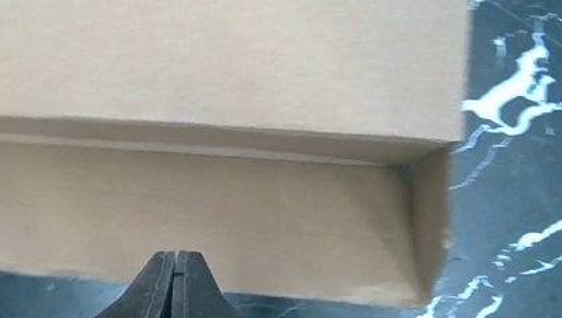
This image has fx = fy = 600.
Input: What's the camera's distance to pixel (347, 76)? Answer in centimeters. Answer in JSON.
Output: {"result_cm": 17.7}
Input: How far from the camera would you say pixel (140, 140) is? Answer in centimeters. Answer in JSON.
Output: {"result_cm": 20.5}
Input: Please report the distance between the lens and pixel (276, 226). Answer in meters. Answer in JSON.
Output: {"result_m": 0.210}
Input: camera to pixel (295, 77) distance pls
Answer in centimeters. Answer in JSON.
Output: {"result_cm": 17.7}
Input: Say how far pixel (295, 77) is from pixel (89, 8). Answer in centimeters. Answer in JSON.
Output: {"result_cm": 6.7}
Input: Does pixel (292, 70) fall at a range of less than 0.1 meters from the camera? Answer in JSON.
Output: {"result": false}
